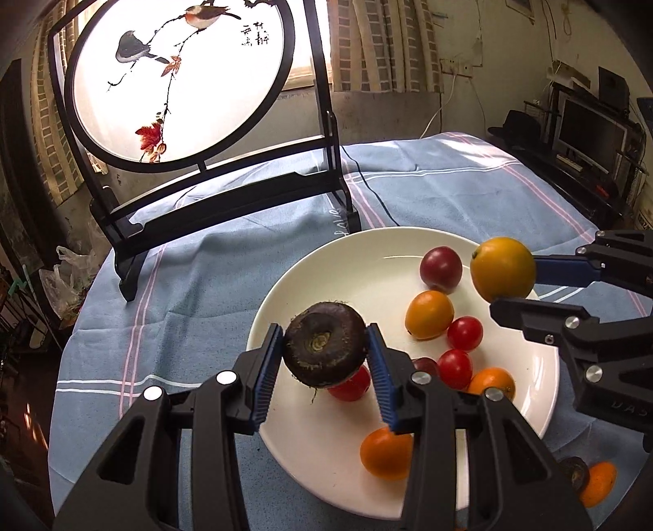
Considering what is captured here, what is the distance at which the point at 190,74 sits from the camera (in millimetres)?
192

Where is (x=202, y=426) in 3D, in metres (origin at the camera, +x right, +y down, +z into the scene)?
(-0.033, 0.043, 0.053)

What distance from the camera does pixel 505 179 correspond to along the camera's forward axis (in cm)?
36.4

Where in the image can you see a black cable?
(367, 188)

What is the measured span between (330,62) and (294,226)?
0.703 m

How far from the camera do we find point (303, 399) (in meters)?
0.167

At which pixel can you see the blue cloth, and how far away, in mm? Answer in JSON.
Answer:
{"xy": [196, 278], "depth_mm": 277}

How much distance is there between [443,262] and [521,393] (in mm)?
136

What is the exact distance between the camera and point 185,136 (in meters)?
0.239

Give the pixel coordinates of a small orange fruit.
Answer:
(598, 481)

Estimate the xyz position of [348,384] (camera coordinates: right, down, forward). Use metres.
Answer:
(0.017, 0.075, 0.150)

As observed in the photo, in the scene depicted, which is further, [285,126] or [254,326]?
[285,126]

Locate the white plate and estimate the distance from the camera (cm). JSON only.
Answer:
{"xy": [326, 261], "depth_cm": 24.1}

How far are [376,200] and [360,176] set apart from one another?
8.5 centimetres

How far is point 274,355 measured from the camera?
0.327 ft

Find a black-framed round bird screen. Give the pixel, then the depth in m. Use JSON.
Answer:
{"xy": [179, 82], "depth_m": 0.192}

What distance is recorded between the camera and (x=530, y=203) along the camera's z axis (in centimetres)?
30.6

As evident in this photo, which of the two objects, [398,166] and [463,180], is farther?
[398,166]

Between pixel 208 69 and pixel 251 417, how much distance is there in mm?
323

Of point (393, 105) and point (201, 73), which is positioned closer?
point (201, 73)

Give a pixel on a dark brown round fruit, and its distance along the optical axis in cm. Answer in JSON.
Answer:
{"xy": [325, 344], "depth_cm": 10.8}

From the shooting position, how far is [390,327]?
20.5cm

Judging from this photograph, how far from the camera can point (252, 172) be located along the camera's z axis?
467mm
